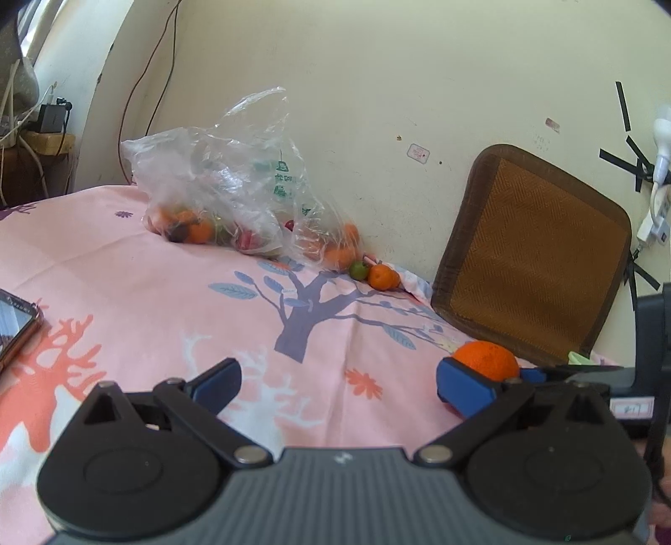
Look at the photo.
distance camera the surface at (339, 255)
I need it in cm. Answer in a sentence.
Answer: From the viewpoint of this photo, the surface at (339, 255) is 44.6 centimeters away.
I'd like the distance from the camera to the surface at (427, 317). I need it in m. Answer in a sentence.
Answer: From the lens, the surface at (427, 317) is about 0.425 meters away.
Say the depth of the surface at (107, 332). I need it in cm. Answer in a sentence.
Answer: From the lens, the surface at (107, 332) is about 15.9 centimeters away.
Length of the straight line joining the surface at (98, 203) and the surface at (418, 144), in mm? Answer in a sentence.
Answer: A straight line from the surface at (98, 203) to the surface at (418, 144) would be 482 millimeters long.
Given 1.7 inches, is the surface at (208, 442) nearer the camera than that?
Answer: No
